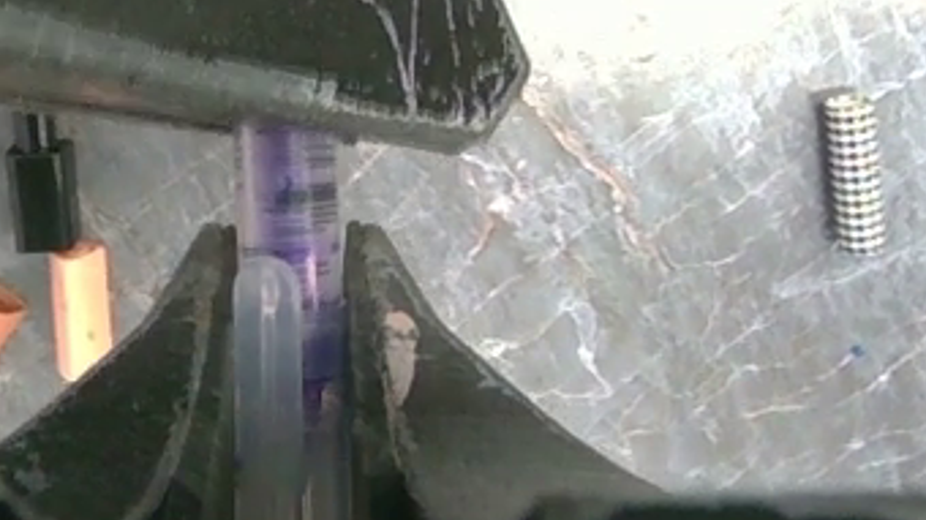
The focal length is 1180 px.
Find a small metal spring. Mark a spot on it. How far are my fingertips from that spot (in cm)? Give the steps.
Where the fingertips would meet: at (296, 249), depth ≈ 14.9 cm
Small metal spring: at (851, 118), depth ≈ 25.7 cm
Forward = object depth - fingertip depth = 25.7 - 14.9 = 10.8 cm
Right of the fingertips ≈ 12.0 cm
Down from the fingertips ≈ -1.5 cm
Total distance = √(forward² + right² + down²) = √(10.8² + 12.0² + (-1.5)²) = 16.2 cm
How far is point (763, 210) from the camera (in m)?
0.267
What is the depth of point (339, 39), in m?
0.103
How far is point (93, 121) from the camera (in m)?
0.262
